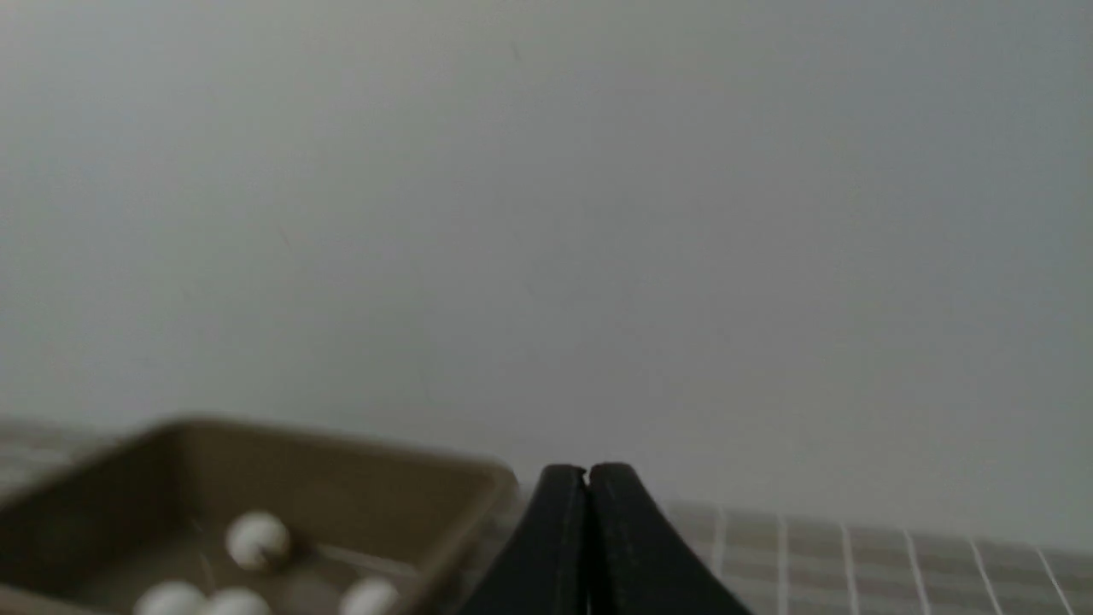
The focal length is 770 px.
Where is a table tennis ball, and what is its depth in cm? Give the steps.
Pixel: (260, 541)
Opposite edges: (225, 541), (290, 541)
Apparent size = 290 - 225 = 65 px
Actual size ≈ 4.6 cm
Distance from the camera = focal length · actual size / apparent size = 770 · 4.6 / 65 = 54.5 cm
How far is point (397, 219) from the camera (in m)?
0.62
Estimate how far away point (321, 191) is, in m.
0.62
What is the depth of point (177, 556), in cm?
60.5
